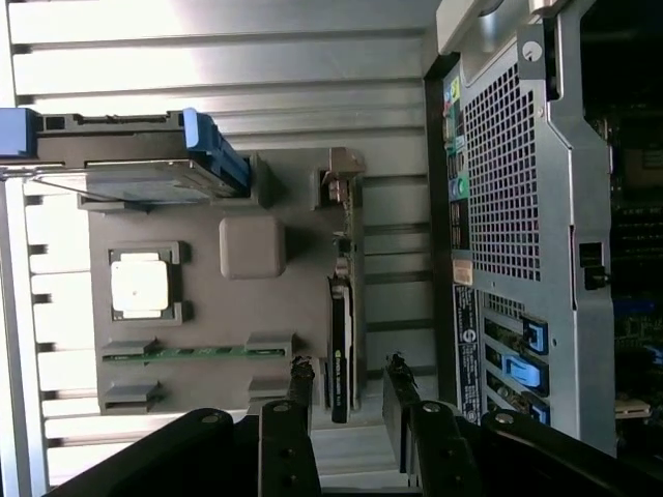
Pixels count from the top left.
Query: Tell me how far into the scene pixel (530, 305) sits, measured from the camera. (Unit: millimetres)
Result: 206
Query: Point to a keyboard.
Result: not in this picture
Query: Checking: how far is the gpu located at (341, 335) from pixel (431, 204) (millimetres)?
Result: 132
